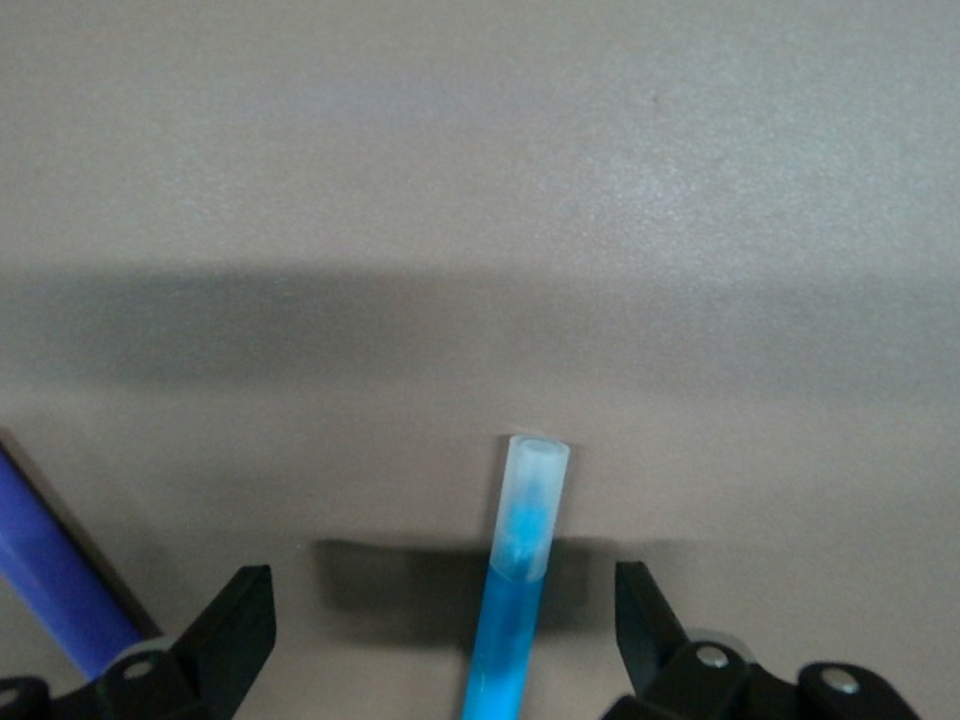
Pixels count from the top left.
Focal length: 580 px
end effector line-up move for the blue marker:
2 cm right, 0 cm down
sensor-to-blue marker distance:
15 cm
